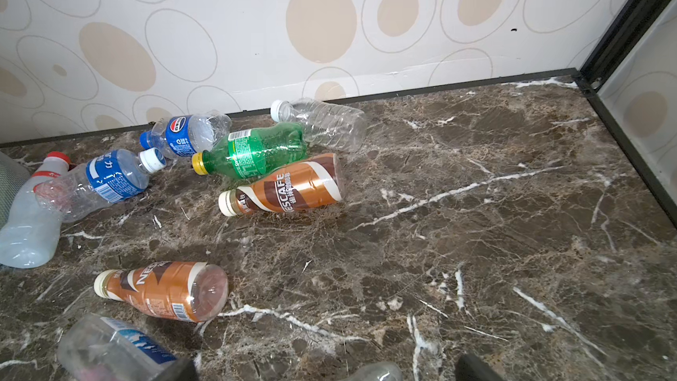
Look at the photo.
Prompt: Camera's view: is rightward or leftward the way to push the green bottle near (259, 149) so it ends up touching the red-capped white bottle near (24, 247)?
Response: leftward

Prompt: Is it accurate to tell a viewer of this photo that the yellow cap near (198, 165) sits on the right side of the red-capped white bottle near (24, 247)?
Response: yes

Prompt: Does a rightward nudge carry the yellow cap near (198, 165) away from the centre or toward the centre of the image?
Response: toward the centre

